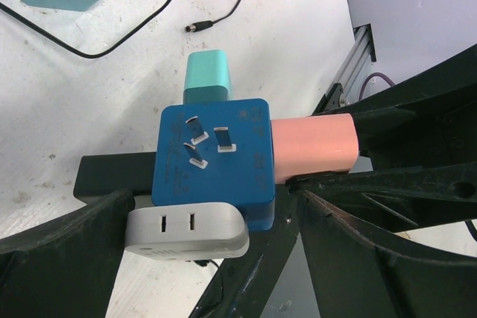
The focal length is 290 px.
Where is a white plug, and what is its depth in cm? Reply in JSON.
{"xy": [185, 232], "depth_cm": 11.3}
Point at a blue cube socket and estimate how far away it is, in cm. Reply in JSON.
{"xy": [214, 161], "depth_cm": 13.7}
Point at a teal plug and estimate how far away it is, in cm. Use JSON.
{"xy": [207, 79], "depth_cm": 17.1}
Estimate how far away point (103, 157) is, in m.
0.17
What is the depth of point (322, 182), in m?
0.15
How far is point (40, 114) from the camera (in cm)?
19.4
